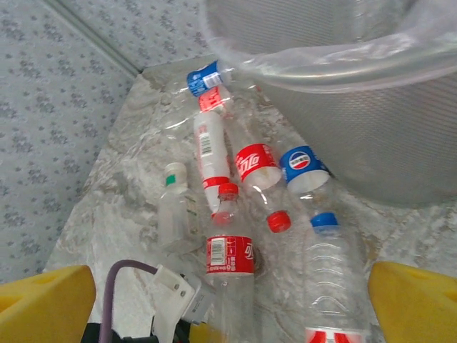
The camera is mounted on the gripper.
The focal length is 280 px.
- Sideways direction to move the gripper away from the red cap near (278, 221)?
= left
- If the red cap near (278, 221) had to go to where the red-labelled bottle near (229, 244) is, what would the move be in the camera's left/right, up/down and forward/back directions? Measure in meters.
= 0.066 left, 0.031 down, 0.004 back
